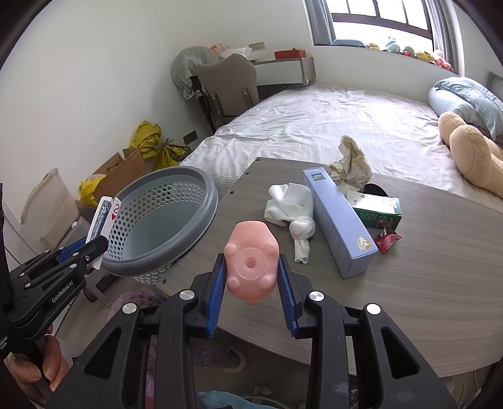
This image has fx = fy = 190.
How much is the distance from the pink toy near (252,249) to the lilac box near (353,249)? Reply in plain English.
It's about 4.4 inches.
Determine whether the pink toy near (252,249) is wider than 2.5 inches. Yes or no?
no
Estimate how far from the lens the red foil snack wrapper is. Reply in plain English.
7.4 inches, roughly.
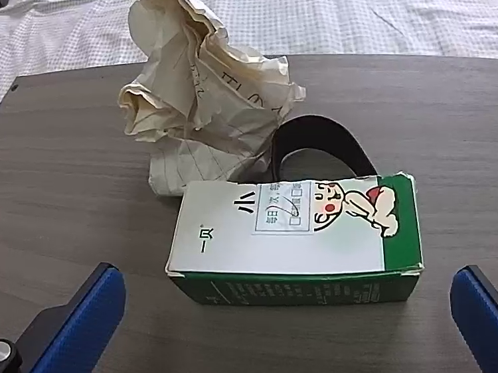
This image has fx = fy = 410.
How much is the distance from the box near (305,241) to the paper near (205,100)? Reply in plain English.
It's about 2.4 inches.
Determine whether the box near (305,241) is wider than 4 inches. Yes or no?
no
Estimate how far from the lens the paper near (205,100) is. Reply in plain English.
5.6 inches, roughly.
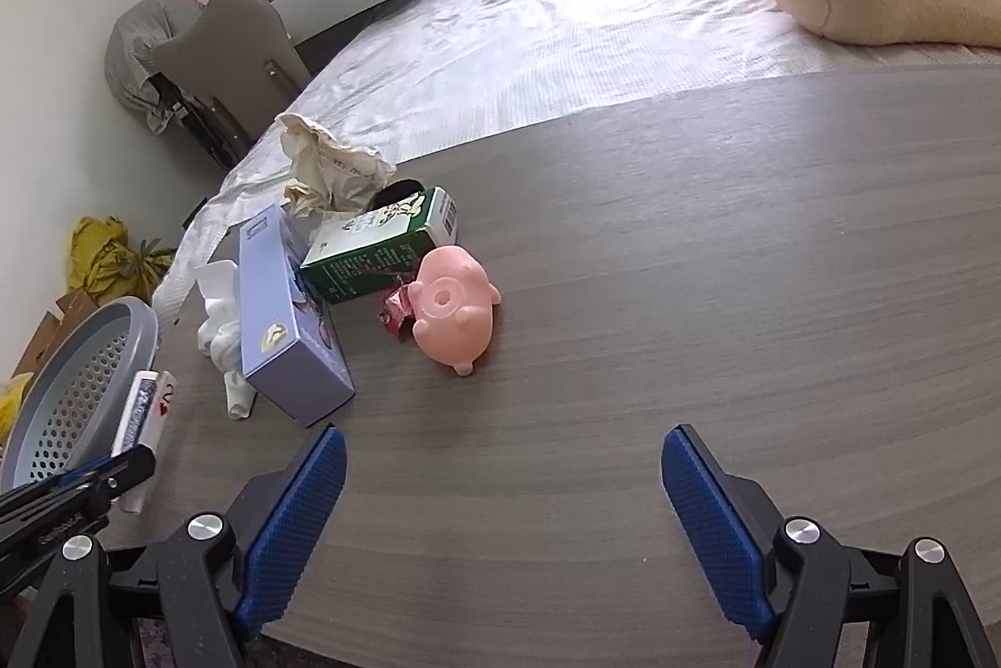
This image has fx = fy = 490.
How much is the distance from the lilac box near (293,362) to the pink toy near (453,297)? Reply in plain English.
It's about 2.9 inches.
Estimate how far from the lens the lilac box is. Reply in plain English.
7.5 inches, roughly.
